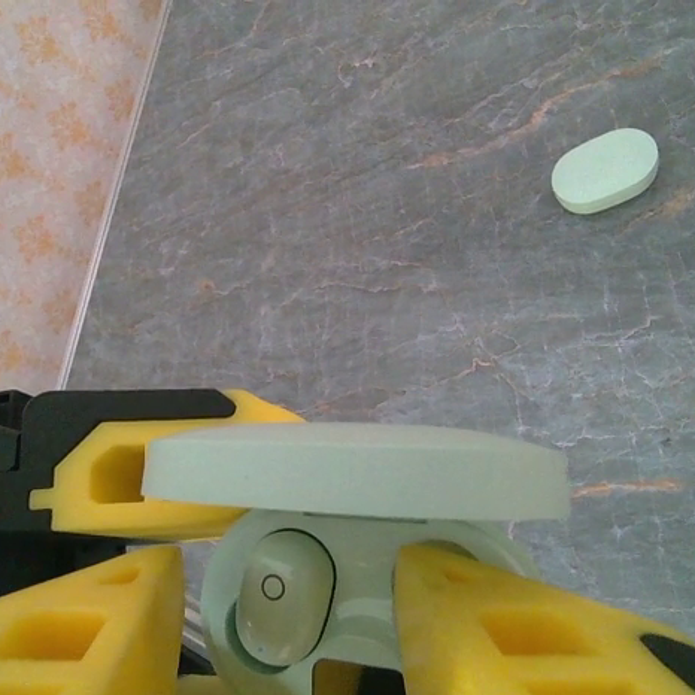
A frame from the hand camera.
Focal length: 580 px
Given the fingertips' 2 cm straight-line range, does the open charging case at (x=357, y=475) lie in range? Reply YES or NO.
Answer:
NO
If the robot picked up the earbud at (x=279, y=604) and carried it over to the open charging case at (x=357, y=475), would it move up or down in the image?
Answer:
up
